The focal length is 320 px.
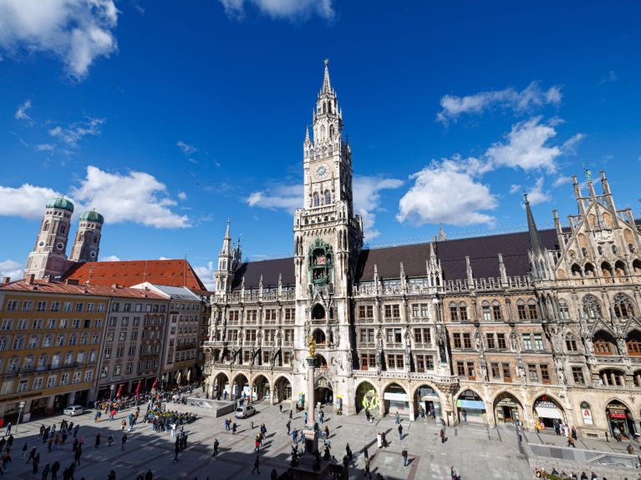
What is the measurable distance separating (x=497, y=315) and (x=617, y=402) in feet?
43.2

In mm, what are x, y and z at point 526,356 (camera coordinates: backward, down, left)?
(-37594, 13530, -23945)

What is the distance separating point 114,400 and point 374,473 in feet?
140

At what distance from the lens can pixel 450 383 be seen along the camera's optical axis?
38.7m

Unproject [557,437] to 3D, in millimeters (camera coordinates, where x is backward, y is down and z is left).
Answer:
(-33656, 20652, -24661)

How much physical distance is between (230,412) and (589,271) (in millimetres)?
49138

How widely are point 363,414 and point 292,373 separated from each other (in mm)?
12077

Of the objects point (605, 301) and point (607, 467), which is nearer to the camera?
point (607, 467)

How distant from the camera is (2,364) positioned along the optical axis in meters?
39.2

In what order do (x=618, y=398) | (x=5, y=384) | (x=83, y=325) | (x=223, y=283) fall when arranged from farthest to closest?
(x=223, y=283) → (x=83, y=325) → (x=5, y=384) → (x=618, y=398)

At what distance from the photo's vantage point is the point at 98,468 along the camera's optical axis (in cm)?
2862

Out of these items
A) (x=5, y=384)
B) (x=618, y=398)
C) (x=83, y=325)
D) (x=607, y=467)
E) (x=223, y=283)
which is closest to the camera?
(x=607, y=467)

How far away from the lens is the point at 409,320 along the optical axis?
144 ft

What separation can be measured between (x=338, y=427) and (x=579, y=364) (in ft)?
90.4

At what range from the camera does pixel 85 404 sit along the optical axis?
160 ft

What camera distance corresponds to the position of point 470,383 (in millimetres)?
39188

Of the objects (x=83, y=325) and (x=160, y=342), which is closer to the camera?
(x=83, y=325)

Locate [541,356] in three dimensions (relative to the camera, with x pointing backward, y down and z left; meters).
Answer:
(-36.91, 13.28, -25.23)

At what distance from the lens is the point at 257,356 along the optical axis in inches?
2082

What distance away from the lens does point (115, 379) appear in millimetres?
52500

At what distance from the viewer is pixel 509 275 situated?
41531mm

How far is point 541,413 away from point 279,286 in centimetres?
3782
